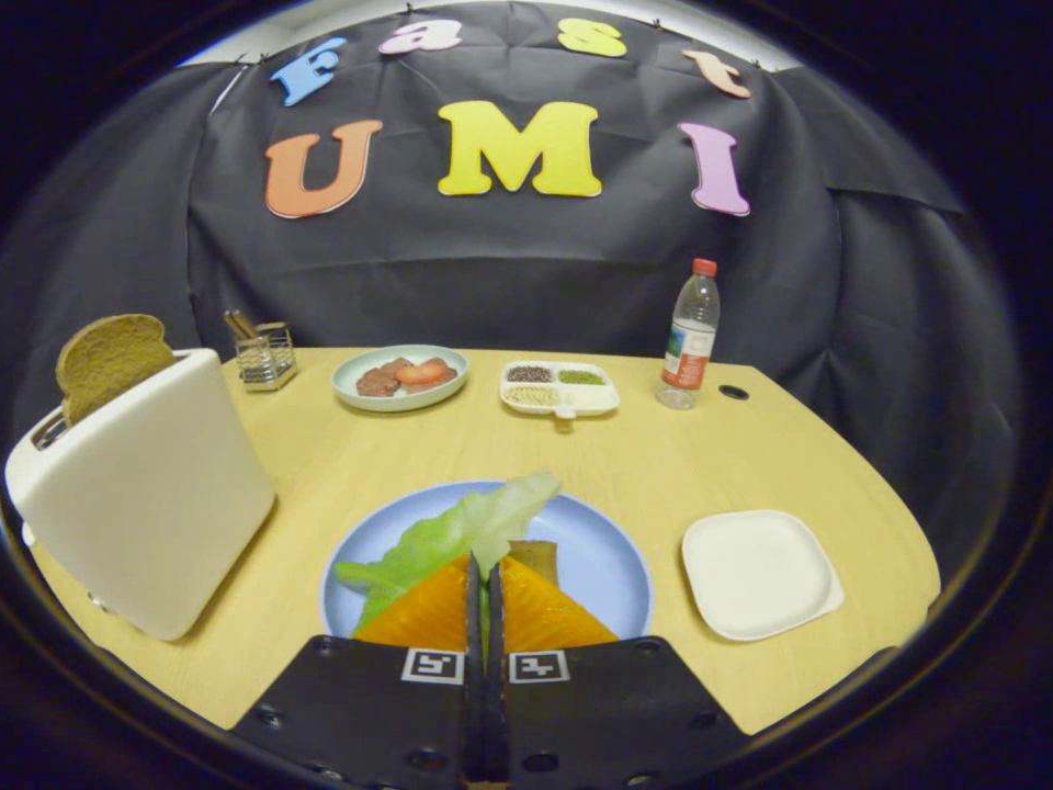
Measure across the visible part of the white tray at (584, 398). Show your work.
True span ≈ 17.3 cm
Edges: (499, 386), (618, 393)
Span in the image = √((618 − 499)² + (393 − 386)²) = 119 px
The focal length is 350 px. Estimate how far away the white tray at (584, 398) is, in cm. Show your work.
Distance from the camera = focal length × true span ÷ span in the image = 350 × 17.3 ÷ 119 = 50.9 cm
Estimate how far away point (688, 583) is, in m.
0.202
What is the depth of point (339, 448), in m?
0.373
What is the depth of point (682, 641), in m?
0.152
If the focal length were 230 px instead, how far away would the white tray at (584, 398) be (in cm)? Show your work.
Distance from the camera = focal length × true span ÷ span in the image = 230 × 17.3 ÷ 119 = 33.4 cm
